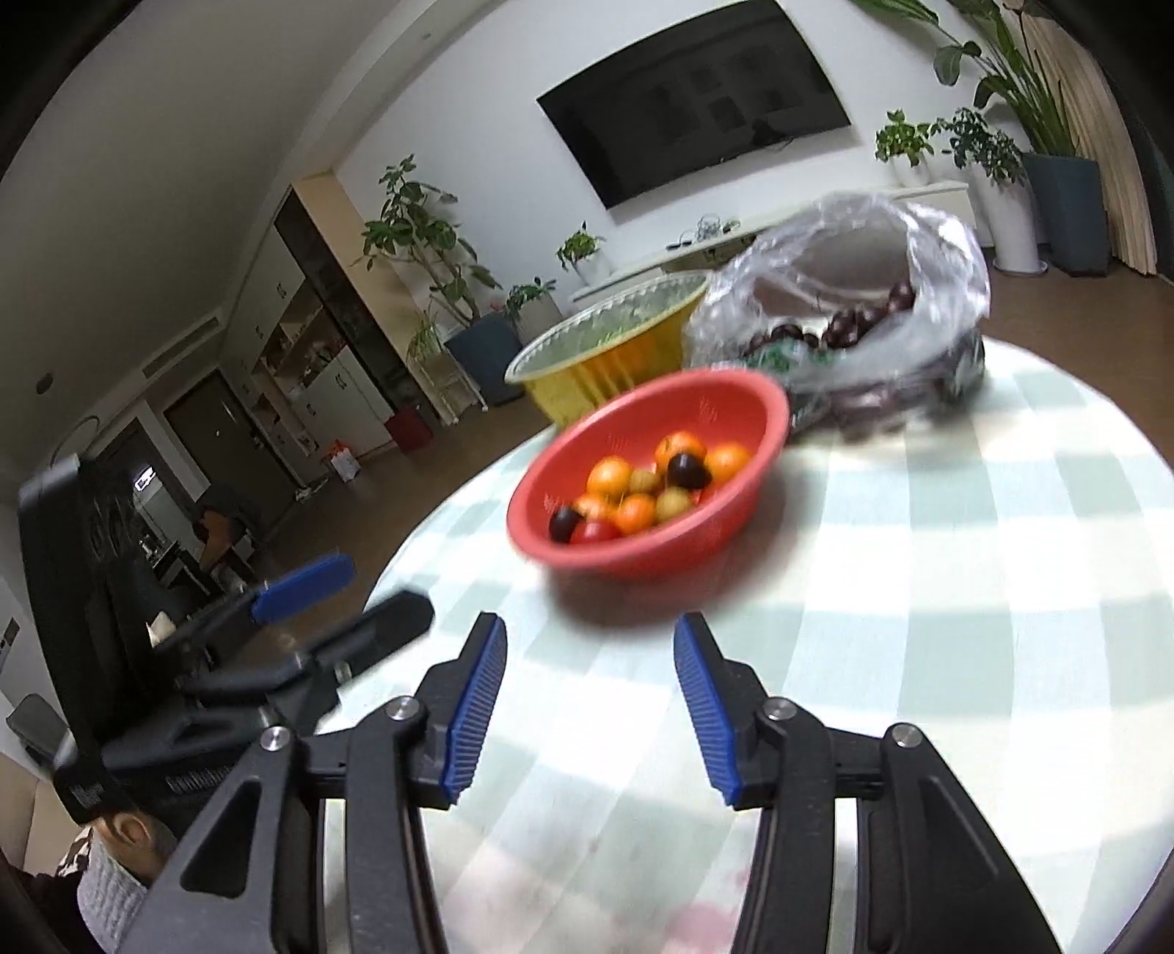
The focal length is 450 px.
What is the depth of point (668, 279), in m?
0.49
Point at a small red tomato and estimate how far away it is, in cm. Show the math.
Location: (593, 531)
Edges: (572, 532), (619, 530)
Span in the image = sqrt((619 - 572)**2 + (532 - 530)**2) = 47 px
Real span ~ 2.8 cm
Depth = focal length * real span / span in the image = 450 * 2.8 / 47 = 26.8 cm
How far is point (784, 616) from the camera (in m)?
0.20
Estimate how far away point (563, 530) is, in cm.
27.9
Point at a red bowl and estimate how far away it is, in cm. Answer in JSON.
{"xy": [739, 405], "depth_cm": 29.8}
